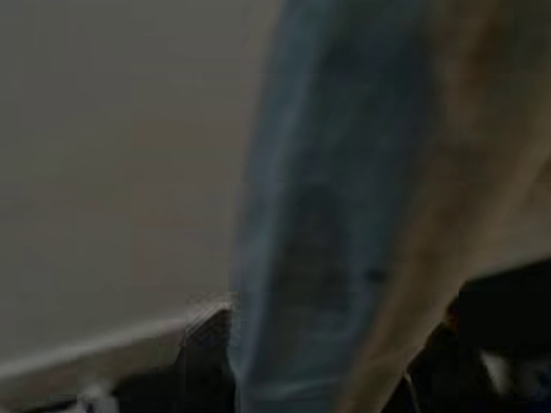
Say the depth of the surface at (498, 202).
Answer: approx. 5.8 centimeters
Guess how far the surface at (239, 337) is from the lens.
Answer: approx. 6.1 centimeters
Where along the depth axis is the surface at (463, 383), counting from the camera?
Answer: approx. 56.7 centimeters
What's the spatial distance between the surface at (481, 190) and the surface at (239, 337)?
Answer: approx. 2.4 centimeters
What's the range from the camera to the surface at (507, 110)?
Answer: approx. 5.1 centimeters
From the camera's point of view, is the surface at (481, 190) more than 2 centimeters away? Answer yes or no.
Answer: yes
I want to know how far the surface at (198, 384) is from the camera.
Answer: approx. 7.3 centimeters
